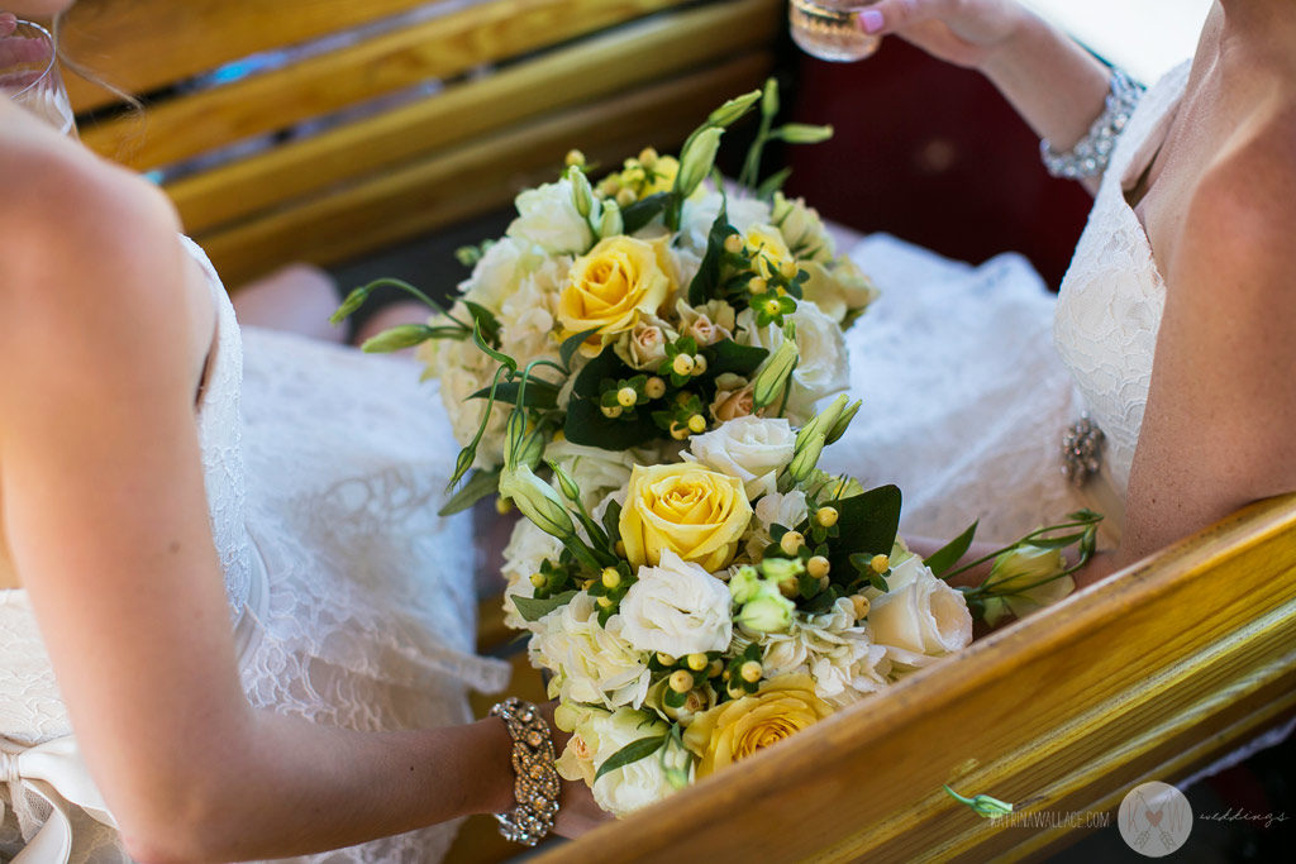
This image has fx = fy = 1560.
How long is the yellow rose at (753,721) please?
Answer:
0.065 meters.
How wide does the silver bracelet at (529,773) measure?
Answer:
0.024 meters.
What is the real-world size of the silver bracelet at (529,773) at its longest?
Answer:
0.079 meters.
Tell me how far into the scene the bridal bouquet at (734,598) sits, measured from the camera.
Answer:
0.747 meters.
